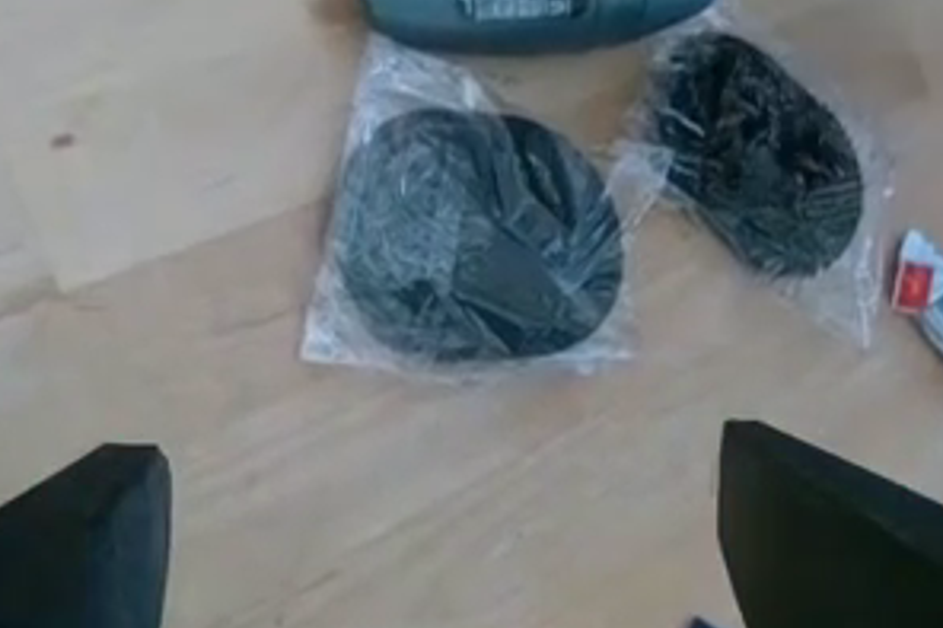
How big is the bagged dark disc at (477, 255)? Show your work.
True span ≈ 7.4 cm
Endpoints: (477, 113), (477, 358)
Span in pixels = 358 − 113 = 245 px
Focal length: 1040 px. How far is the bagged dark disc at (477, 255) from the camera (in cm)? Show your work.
Depth = focal length × true span ÷ span in pixels = 1040 × 7.4 ÷ 245 = 31.4 cm
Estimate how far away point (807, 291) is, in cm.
36.8
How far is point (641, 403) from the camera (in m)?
0.331
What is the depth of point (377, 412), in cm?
29.3
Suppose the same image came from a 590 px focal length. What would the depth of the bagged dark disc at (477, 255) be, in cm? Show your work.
Depth = focal length × true span ÷ span in pixels = 590 × 7.4 ÷ 245 = 17.8 cm
